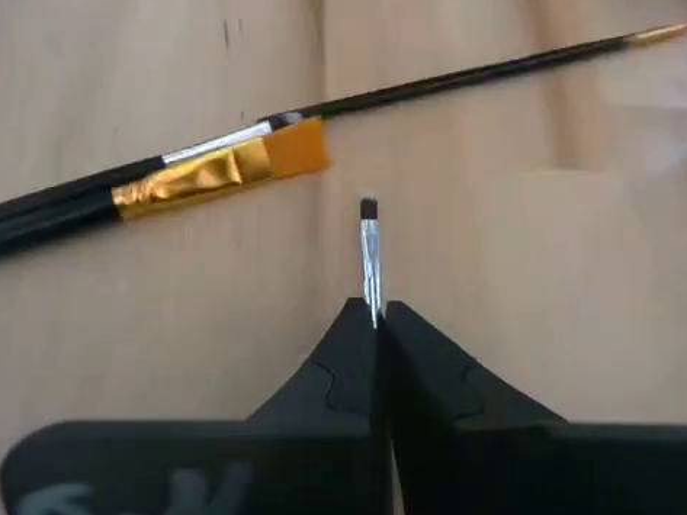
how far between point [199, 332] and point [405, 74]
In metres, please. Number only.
0.101
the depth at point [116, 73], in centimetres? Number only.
13.9
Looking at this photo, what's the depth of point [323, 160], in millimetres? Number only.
133
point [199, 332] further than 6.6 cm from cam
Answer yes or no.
yes
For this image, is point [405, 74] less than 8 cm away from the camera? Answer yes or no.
no
